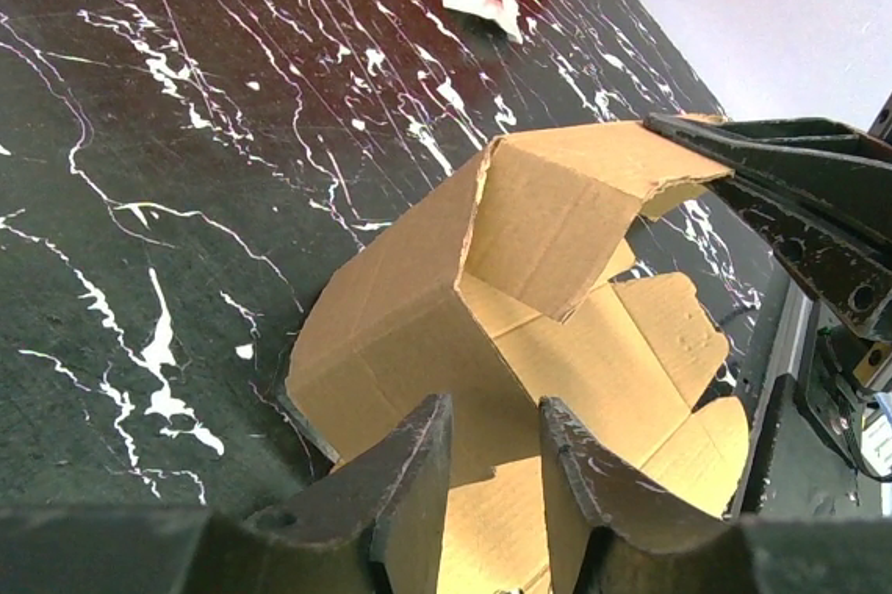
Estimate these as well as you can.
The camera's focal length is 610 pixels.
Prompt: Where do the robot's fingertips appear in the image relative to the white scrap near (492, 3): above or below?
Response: Below.

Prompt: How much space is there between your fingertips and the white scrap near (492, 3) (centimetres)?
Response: Approx. 36.0 cm.

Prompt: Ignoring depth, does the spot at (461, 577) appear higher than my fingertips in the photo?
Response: No.

